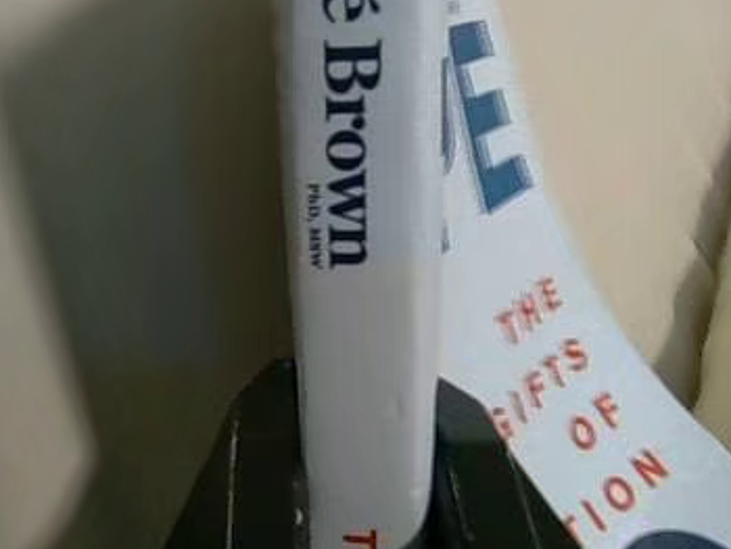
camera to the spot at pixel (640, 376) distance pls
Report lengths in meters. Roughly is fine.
around 0.15 meters
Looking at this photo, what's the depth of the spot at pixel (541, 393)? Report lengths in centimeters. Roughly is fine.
around 14 centimeters
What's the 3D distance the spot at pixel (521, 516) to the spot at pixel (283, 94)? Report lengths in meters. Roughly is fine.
around 0.04 meters
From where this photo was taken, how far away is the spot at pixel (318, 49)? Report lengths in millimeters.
around 66 millimeters
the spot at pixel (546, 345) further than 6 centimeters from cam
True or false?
true
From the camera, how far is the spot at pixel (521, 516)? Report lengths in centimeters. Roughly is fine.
around 8 centimeters
